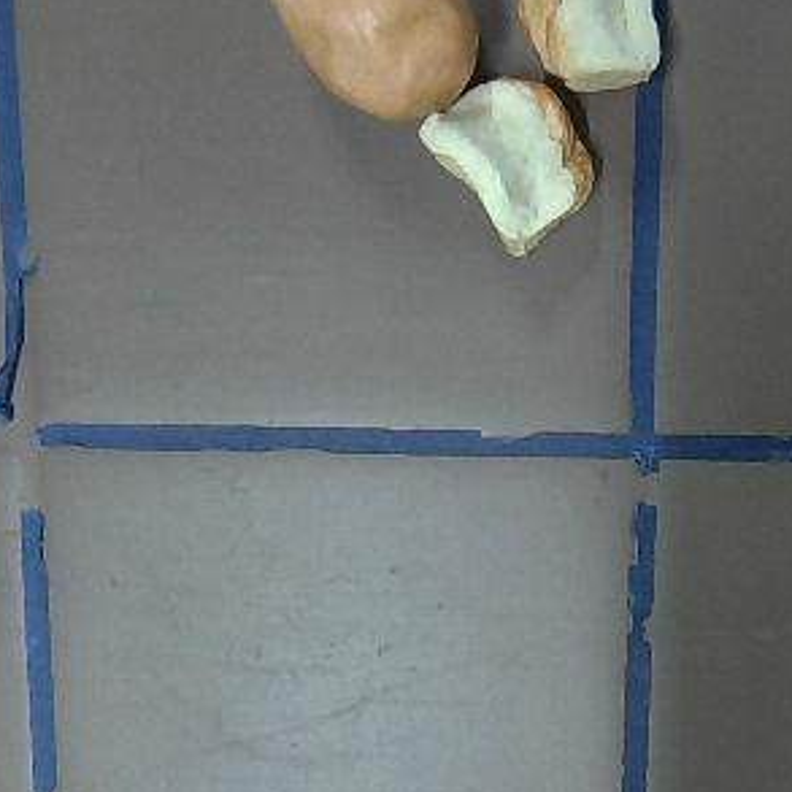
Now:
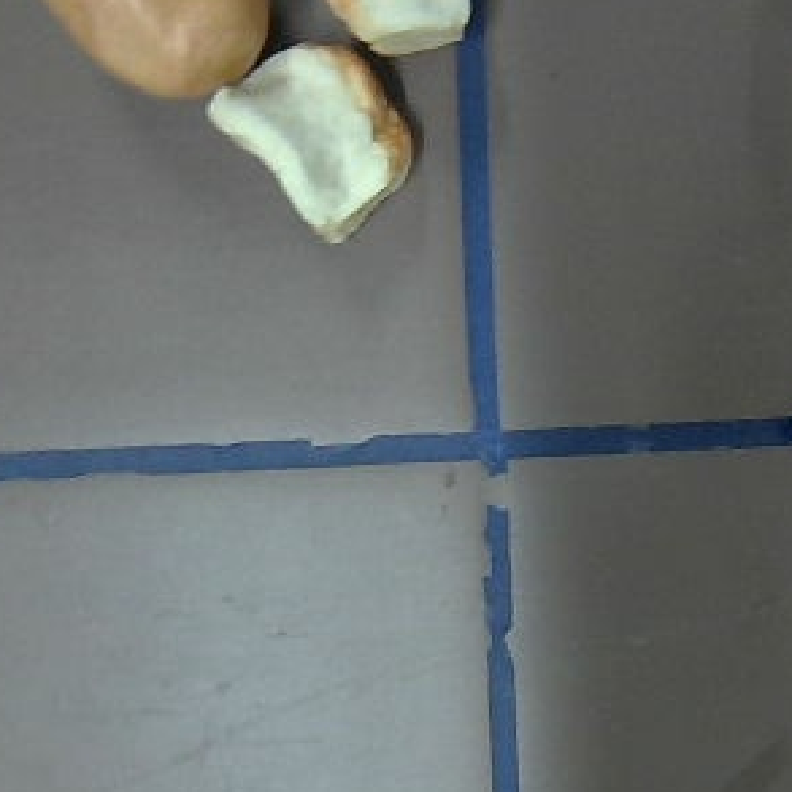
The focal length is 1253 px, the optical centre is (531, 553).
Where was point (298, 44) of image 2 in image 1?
[499, 78]
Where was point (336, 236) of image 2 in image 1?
[521, 250]
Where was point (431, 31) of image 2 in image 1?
[625, 72]
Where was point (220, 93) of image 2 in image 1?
[432, 117]
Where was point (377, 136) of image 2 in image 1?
[566, 163]
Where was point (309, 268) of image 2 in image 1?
[492, 278]
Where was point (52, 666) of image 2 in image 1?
[231, 622]
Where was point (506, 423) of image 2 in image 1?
[660, 427]
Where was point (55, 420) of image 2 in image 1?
[253, 399]
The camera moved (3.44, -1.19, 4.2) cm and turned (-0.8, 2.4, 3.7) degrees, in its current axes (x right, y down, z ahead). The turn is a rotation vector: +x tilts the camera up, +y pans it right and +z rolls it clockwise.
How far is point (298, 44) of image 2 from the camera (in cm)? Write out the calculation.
Match in image 1: (499, 78)
Lens distortion: small
Corrected for the turn = (499, 78) rotated by (0.8, -2.4, -3.7) degrees = (415, 61)
Disparity in x = 415 − 298 = 117 px
Pixels from centre = 415 − 531 = -116 px
Depth = (focal length × move right − pixels from centre × move ahead) ÷ disparity = (1253 × 3.44 − (-116) × 4.2) ÷ 117 = (4310.32 − (-487.2)) ÷ 117 = 4797.52 ÷ 117 = 41.0 cm
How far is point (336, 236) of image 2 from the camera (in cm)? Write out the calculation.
Match in image 1: (521, 250)
Lens distortion: small
Corrected for the turn = (521, 250) rotated by (0.8, -2.4, -3.7) degrees = (448, 234)
Disparity in x = 448 − 336 = 112 px
Pixels from centre = 448 − 531 = -83 px
Depth = (focal length × move right − pixels from centre × move ahead) ÷ disparity = (1253 × 3.44 − (-83) × 4.2) ÷ 112 = (4310.32 − (-348.6)) ÷ 112 = 4658.92 ÷ 112 = 41.6 cm
